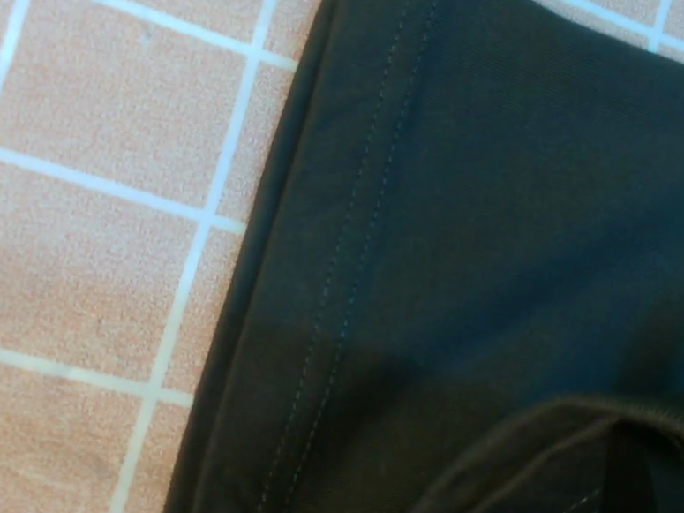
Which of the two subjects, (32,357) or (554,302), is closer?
(32,357)

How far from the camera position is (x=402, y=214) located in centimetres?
19.4

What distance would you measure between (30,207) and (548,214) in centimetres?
12.3

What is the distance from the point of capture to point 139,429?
6.91 inches

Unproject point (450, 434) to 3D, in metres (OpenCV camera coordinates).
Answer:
(0.027, 0.044, 0.193)

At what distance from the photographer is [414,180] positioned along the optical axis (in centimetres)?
19.5

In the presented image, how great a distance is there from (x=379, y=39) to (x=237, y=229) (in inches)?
2.27

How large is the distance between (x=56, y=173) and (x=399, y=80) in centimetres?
8.1

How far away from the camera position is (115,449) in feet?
0.569

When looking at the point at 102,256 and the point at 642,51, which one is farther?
the point at 642,51

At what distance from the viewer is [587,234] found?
0.206 m

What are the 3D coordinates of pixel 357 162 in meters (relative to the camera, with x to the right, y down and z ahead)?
(0.004, -0.022, 0.191)

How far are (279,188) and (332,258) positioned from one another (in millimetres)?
20

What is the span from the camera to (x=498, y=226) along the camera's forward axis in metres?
0.200

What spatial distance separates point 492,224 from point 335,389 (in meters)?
0.057

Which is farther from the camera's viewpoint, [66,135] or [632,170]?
[632,170]

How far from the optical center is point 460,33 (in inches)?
7.89

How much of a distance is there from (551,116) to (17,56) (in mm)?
126

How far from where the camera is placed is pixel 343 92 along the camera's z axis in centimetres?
19.1

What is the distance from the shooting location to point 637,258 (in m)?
0.209

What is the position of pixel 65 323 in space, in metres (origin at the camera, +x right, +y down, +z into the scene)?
(-0.058, 0.014, 0.172)
